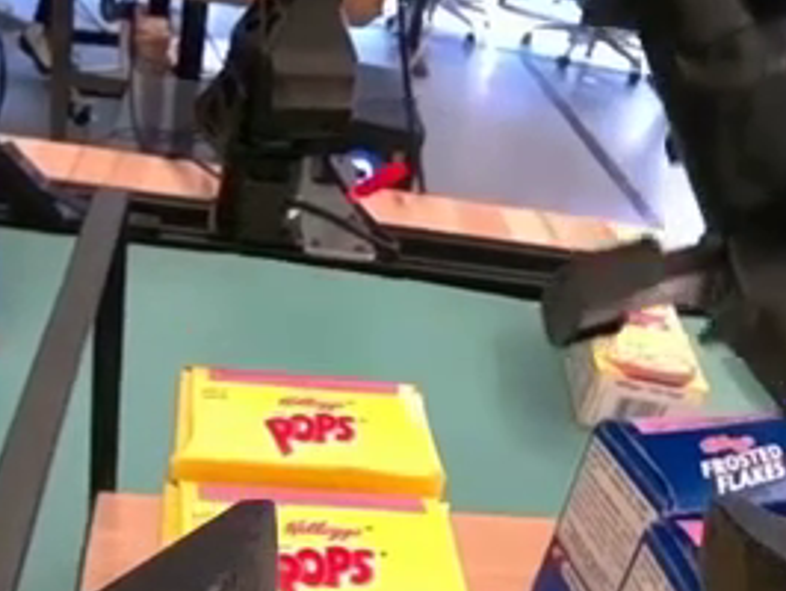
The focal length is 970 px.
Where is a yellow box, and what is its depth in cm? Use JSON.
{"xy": [299, 432], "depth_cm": 25.4}
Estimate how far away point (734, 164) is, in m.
0.32
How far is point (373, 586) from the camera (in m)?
0.21
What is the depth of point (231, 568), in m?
0.09
